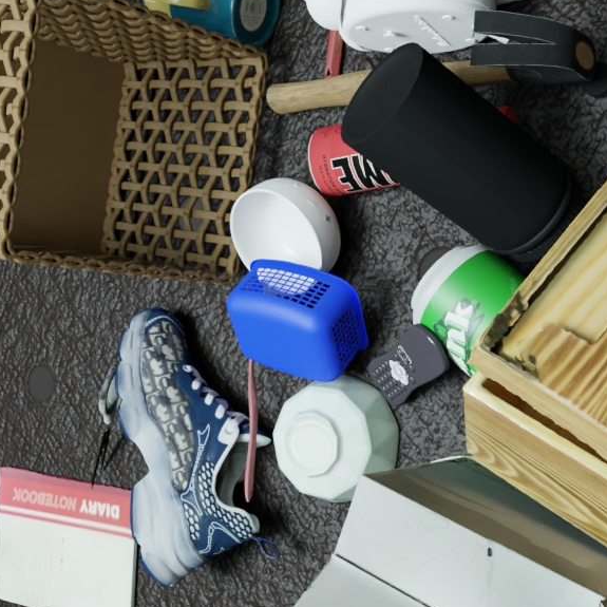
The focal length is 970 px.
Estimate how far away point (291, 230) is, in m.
0.849
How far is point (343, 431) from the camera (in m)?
0.830
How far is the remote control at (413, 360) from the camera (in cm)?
80.5
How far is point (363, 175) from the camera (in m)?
0.790
